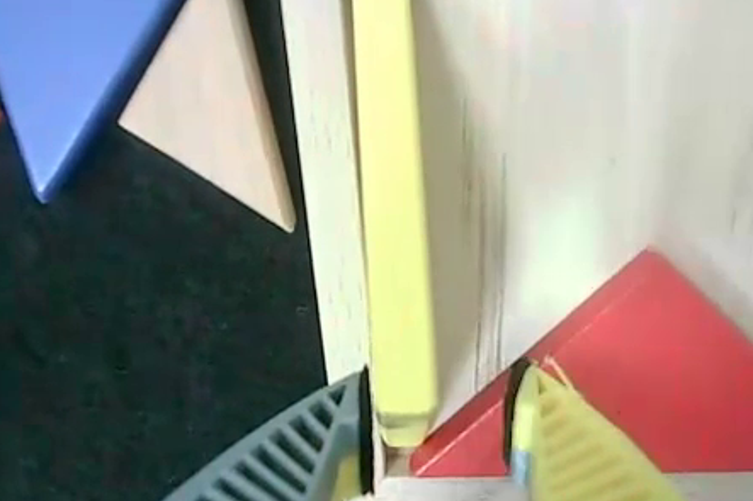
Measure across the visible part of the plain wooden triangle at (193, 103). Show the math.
Real size ≈ 2.5 cm
Opposite edges: (119, 122), (262, 86)
Size in pixels = √((262 − 119)² + (122 − 86)²) = 147 px
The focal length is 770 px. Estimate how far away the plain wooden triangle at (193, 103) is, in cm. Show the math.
Depth = focal length × real size / size in pixels = 770 × 2.5 / 147 = 13.1 cm
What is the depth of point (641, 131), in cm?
13.2
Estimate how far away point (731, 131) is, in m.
0.132
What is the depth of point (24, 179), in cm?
14.1
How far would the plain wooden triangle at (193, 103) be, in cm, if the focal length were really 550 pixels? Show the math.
Depth = focal length × real size / size in pixels = 550 × 2.5 / 147 = 9.4 cm
